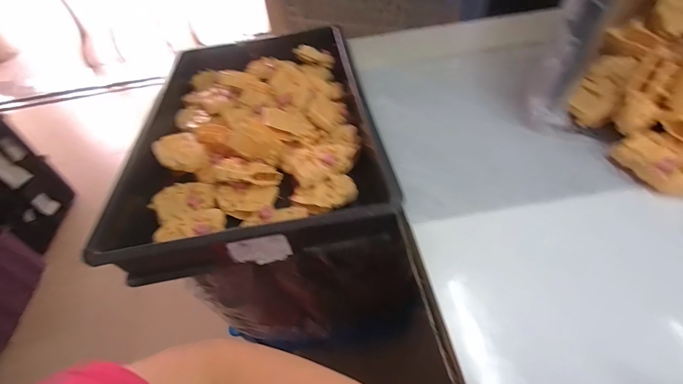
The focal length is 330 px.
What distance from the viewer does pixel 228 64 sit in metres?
0.795

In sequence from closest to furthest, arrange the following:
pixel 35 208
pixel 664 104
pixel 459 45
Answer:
pixel 664 104 < pixel 459 45 < pixel 35 208

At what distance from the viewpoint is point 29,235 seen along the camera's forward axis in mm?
1274

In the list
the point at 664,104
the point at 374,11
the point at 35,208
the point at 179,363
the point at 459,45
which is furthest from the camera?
the point at 374,11

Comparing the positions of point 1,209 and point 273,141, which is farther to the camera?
point 1,209

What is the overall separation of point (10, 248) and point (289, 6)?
5.357 ft

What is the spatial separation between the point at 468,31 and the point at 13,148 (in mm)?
1623

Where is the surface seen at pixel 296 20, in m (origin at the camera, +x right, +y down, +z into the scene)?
(-0.256, -0.965, 1.864)

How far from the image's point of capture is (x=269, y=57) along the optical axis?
2.471 feet

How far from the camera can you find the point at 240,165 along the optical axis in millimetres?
531

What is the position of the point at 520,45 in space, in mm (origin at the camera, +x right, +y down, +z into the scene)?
(386, -315, 714)

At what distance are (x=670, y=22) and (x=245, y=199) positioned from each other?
67.6 cm

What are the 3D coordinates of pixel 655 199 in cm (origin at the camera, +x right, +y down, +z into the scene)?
(41.1, 0.9, 43.3)

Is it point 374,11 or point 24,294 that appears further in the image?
point 374,11

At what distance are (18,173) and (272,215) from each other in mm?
1328

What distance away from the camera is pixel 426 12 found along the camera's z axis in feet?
5.247

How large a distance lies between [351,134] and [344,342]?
0.414 meters

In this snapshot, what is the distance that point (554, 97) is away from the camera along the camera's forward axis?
0.490 m

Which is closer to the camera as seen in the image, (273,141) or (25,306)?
(273,141)

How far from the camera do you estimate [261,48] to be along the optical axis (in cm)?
77.1

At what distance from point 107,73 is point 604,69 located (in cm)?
270.0

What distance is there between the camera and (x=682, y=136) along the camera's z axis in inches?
16.94

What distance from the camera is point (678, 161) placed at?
0.419 metres
